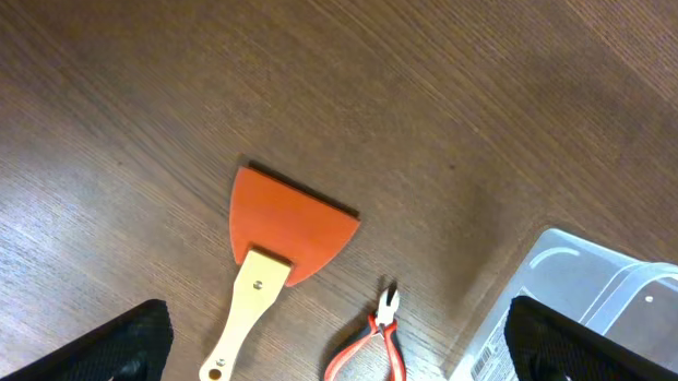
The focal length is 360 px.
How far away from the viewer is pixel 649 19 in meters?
0.242

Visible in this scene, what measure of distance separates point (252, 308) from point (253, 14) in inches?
8.44

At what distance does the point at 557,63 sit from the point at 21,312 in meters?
0.462

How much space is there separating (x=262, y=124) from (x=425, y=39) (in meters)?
0.130

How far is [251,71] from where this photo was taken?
251 mm

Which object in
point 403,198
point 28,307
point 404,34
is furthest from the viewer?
point 28,307

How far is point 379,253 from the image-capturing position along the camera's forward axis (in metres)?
0.278

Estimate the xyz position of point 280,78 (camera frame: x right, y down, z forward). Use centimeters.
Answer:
(-4.2, -8.0, 25.2)

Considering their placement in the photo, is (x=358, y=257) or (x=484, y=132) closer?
(x=484, y=132)

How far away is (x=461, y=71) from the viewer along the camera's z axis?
0.250m

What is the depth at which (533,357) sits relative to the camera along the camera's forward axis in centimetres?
8.3

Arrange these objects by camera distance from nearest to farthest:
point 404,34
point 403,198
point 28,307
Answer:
point 404,34
point 403,198
point 28,307

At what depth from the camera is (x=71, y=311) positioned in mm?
292

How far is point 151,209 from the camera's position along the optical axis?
27.3cm

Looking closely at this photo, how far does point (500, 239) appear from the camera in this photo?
10.83 inches

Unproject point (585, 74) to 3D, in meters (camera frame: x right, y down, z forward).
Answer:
(0.176, -0.083, 0.249)

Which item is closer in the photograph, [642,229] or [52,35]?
[52,35]

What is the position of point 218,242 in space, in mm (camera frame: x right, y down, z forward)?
(-94, 41, 278)

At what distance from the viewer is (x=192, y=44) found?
9.76 inches

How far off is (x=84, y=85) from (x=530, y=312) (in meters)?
0.304

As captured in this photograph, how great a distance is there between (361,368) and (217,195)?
0.187 m

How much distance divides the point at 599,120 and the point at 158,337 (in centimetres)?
30.3
